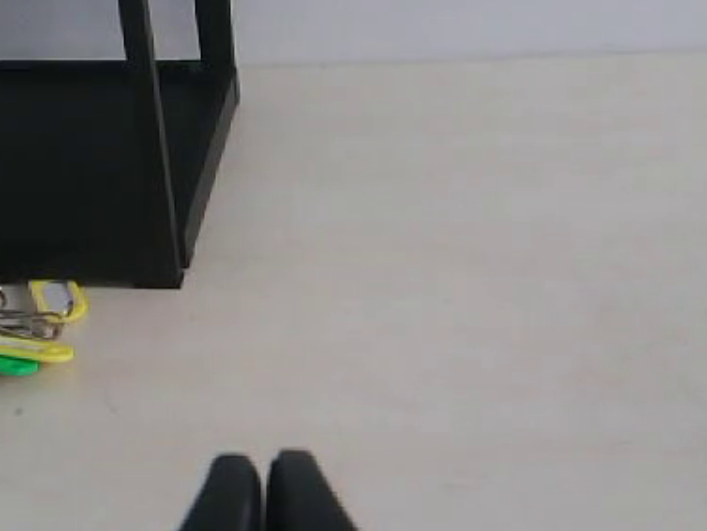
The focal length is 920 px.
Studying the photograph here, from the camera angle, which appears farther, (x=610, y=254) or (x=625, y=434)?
(x=610, y=254)

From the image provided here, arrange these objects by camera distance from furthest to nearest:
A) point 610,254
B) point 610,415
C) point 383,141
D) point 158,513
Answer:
point 383,141 > point 610,254 > point 610,415 > point 158,513

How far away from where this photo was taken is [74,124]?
56.3cm

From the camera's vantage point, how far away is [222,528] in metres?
0.093

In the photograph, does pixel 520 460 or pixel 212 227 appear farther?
pixel 212 227

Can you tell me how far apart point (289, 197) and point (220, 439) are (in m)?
0.185

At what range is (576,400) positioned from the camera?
385mm

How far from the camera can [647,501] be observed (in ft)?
1.124

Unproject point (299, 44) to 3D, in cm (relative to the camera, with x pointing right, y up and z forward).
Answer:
(-3.9, 15.7, 65.8)

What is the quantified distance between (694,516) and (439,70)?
15.37 inches

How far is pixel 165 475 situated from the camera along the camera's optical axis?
0.350 meters

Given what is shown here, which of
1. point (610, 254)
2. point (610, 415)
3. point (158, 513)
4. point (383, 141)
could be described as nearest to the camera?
point (158, 513)

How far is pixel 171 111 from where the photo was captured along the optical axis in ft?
1.874

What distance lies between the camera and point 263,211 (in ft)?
1.655

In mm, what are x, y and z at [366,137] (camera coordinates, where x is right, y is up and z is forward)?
(8, 79, 574)

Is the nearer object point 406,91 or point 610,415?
point 610,415

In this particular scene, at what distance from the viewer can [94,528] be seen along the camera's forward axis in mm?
328

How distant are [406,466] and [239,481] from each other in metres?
0.258

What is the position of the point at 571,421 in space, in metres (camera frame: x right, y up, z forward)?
(0.085, -0.062, 0.376)

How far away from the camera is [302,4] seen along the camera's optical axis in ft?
2.106

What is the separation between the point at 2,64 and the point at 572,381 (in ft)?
1.470

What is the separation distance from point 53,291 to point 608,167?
1.024 ft

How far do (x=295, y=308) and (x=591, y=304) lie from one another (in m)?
0.136
